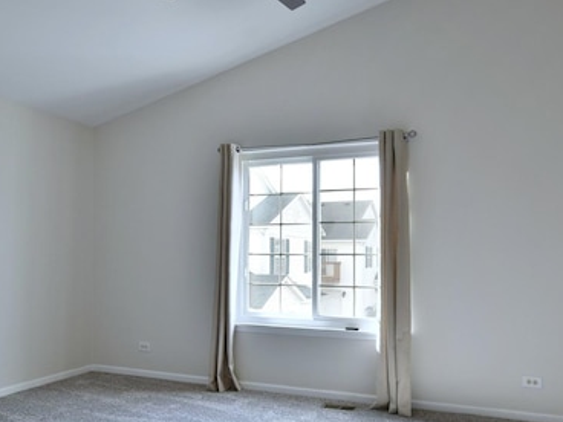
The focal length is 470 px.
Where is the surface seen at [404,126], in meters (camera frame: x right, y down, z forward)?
(1.01, -0.68, 3.85)

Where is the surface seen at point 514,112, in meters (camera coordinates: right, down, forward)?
(1.76, -0.74, 3.51)

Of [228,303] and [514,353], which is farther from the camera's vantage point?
[228,303]

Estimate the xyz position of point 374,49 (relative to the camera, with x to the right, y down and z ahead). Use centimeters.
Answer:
(79, -134, 403)

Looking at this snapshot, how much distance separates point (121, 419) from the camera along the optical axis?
135 inches

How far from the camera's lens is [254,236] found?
449cm

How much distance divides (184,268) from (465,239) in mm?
2578

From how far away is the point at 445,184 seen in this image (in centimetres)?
367

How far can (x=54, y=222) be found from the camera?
4742mm

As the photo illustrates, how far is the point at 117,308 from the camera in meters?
4.85

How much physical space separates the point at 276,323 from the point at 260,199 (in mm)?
1168

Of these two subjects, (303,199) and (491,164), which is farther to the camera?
(303,199)

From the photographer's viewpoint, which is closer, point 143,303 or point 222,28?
point 222,28

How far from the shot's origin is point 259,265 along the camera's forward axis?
175 inches

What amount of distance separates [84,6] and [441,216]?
2938 millimetres

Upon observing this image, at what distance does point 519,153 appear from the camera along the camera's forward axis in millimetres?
3462

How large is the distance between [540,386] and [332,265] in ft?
6.13

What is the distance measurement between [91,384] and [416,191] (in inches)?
135

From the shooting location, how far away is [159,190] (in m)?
4.75

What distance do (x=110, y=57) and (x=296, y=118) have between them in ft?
5.14

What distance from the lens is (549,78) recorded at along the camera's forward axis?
3.43 metres
